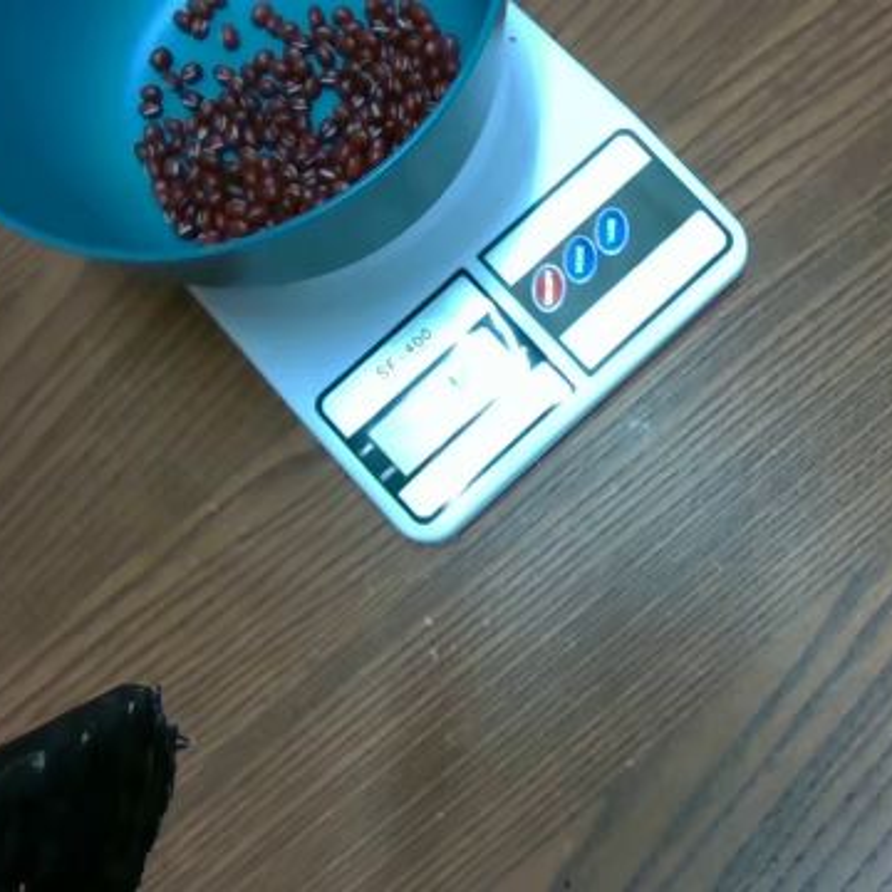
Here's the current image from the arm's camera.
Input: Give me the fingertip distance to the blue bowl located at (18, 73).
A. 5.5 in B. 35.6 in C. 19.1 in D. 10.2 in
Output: D.
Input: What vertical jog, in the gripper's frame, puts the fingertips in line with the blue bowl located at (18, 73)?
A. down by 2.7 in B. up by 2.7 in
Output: B.
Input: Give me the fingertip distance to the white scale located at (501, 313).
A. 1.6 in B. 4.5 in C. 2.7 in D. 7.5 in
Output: D.
